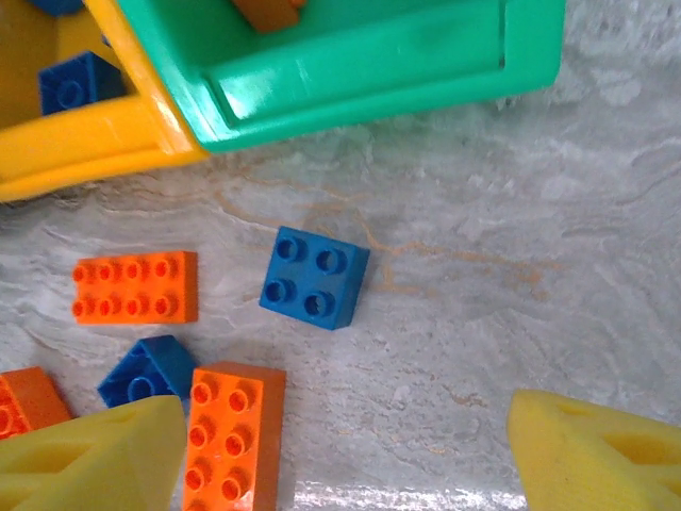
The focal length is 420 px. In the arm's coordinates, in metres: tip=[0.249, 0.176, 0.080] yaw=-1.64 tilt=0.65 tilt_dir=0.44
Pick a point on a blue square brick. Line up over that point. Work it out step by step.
Blue square brick: pixel (316, 277)
Going straight down, the gripper lands at: (408, 369)
Offset right in the picture ≈ -0.027 m
Offset up in the picture ≈ 0.035 m
Picture right, in the arm's axes = (cos(yaw), sin(yaw)) = (cos(-1.64), sin(-1.64)) = (-0.069, -0.998)
Picture up, in the arm's axes = (-sin(yaw), cos(yaw)) = (0.998, -0.069)
Move = offset right × picture right + offset up × picture up = -0.027 × (-0.069, -0.998) + 0.035 × (0.998, -0.069) = (0.037, 0.025) m
New position = tip + move = (0.249, 0.176) + (0.037, 0.025) = (0.286, 0.201) m
Length of the move = √(0.037² + 0.025²) = 0.045 m
Lined up to begin with (within 0.02 m)? 0.045 ≥ 0.02, so no
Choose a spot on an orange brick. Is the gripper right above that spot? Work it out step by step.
Orange brick: pixel (229, 443)
Going straight down, the gripper lands at: (408, 369)
Offset right in the picture ≈ -0.062 m
Offset up in the picture ≈ -0.025 m
Picture right, in the arm's axes = (cos(yaw), sin(yaw)) = (cos(-1.64), sin(-1.64)) = (-0.069, -0.998)
Picture up, in the arm's axes = (-sin(yaw), cos(yaw)) = (0.998, -0.069)
Move = offset right × picture right + offset up × picture up = -0.062 × (-0.069, -0.998) + (-0.025) × (0.998, -0.069) = (-0.021, 0.064) m
New position = tip + move = (0.249, 0.176) + (-0.021, 0.064) = (0.228, 0.240) m
Length of the move = √((-0.021)² + 0.064²) = 0.067 m
Lined up (within 0.02 m)? 0.067 ≥ 0.02, so no
